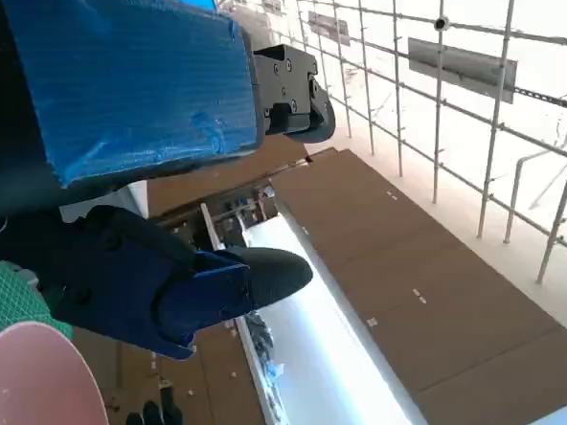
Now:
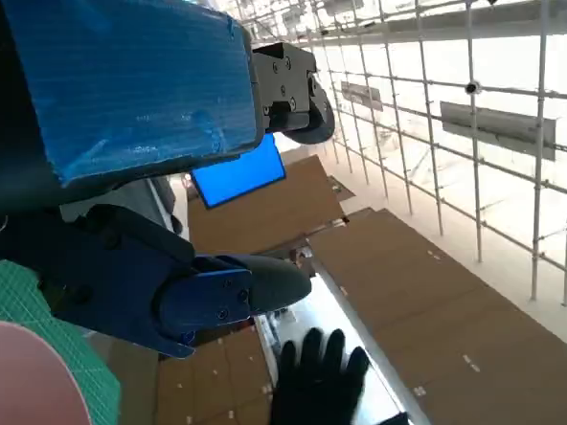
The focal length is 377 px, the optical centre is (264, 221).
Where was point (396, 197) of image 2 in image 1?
[358, 137]
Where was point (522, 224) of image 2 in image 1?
[475, 166]
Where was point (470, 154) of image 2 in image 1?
[433, 95]
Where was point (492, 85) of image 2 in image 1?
[461, 22]
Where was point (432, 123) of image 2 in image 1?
[398, 60]
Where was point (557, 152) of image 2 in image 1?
[516, 95]
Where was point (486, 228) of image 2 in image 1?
[442, 169]
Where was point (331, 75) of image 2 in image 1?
[298, 3]
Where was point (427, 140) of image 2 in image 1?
[393, 78]
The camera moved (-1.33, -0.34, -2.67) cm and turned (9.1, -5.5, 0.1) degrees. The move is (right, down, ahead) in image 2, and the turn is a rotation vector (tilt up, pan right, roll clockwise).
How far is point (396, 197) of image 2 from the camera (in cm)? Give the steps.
In image 1: (358, 137)
Lens distortion: small
Without the rotation = (358, 137) rotated by (-9.1, 5.5, -0.1) degrees = (395, 197)
Disparity in x = 395 − 396 = -1 px, too small to triangulate
Estimated depth ≈ 429.6 cm
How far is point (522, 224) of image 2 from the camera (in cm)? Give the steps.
In image 1: (475, 166)
Lens distortion: small
Without the rotation = (475, 166) rotated by (-9.1, 5.5, -0.1) degrees = (523, 224)
Disparity in x = 523 − 522 = 1 px, too small to triangulate
Estimated depth ≈ 280.7 cm
